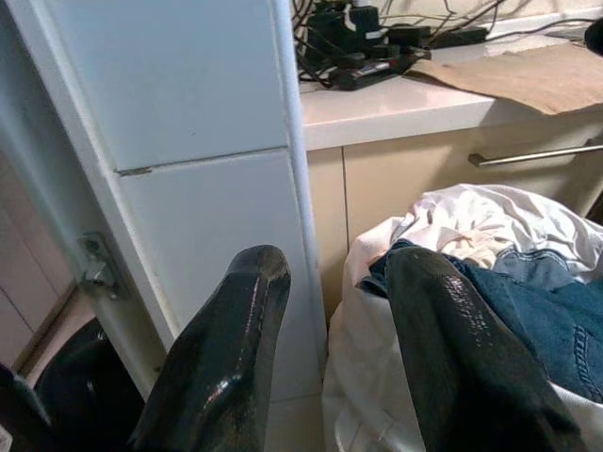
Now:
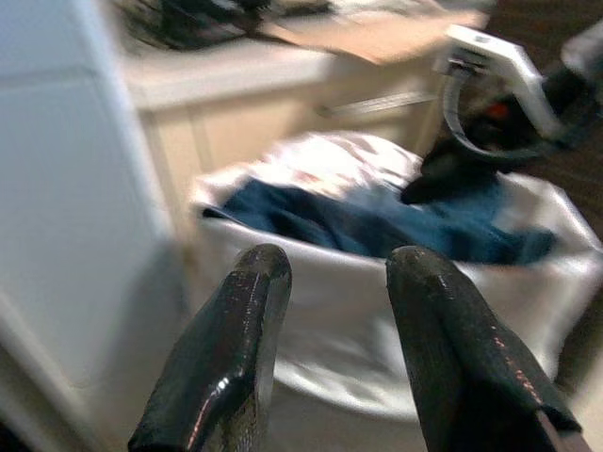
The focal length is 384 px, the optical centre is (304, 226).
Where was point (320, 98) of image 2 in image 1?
[475, 144]
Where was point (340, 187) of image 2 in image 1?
[496, 253]
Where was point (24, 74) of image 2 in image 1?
[235, 152]
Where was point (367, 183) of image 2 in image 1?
[526, 247]
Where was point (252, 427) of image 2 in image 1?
on the gripper
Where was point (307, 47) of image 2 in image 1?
[466, 90]
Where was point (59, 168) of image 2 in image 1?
[245, 229]
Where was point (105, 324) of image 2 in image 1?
hidden
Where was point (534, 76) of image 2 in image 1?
out of view
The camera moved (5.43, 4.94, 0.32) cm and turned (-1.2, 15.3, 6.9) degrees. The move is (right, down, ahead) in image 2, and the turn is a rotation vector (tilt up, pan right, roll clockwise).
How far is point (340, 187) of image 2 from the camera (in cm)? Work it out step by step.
Same point in image 1: (496, 253)
Lens distortion: small
Without the rotation = (496, 253) rotated by (1.2, -15.3, -6.9) degrees = (382, 228)
Shift in x = 382 - 340 = 42 px
Pixels from centre = 382 - 304 = 78 px
Depth = (focal length * move right - pixels from centre * move ahead) / shift = (384 * 5.43 - 78 * 0.32) / 42 = (2085.12 - 24.96) / 42 = 2060.16 / 42 = 49.1 cm
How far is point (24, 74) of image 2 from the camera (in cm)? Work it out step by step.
Same point in image 1: (235, 152)
Lens distortion: small
Without the rotation = (235, 152) rotated by (1.2, -15.3, -6.9) degrees = (110, 153)
Shift in x = 110 - 24 = 86 px
Pixels from centre = 110 - 304 = -194 px
Depth = (focal length * move right - pixels from centre * move ahead) / shift = (384 * 5.43 - (-194) * 0.32) / 86 = (2085.12 - (-62.08)) / 86 = 2147.2 / 86 = 25.0 cm
